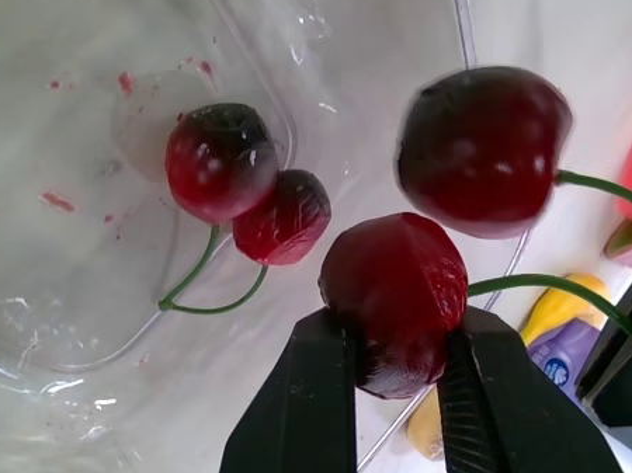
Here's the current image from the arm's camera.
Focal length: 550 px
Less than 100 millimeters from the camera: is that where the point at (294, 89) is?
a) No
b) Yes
a
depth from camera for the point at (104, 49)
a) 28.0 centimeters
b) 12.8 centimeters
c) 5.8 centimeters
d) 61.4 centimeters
b
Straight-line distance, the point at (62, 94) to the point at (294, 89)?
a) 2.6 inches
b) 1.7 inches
a
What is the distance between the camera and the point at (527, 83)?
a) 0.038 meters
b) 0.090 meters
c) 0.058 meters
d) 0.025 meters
b
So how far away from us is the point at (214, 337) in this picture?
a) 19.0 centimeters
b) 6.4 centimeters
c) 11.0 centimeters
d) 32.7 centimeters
a
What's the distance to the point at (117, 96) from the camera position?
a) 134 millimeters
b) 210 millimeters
a
